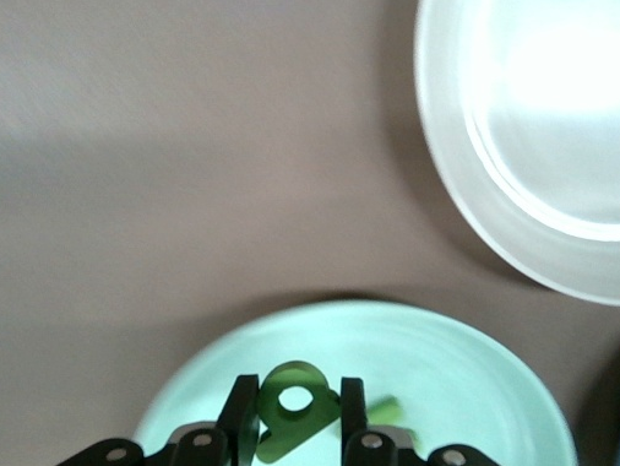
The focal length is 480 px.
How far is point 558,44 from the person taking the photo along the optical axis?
0.187 meters

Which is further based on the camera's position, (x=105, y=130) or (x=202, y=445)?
(x=105, y=130)

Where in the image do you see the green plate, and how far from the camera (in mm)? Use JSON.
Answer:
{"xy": [472, 374], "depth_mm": 210}

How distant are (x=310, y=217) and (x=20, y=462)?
183 millimetres

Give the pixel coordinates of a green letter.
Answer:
(293, 411)

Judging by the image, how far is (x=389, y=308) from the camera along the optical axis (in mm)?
193

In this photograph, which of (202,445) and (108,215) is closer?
(202,445)

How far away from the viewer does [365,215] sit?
205 mm

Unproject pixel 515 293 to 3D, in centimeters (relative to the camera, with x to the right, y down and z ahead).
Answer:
(9.4, 2.8, 21.3)

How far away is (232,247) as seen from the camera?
0.681ft

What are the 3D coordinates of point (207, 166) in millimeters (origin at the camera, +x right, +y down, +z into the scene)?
(-42, -28, 200)

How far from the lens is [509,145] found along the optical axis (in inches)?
7.55

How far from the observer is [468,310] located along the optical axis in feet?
0.704

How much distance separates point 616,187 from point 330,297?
0.442ft

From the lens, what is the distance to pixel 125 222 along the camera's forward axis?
205 millimetres

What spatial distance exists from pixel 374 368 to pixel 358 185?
82 millimetres

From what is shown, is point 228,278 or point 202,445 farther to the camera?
point 228,278

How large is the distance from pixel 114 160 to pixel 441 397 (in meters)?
0.177

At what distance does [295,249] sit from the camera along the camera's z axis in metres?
0.208
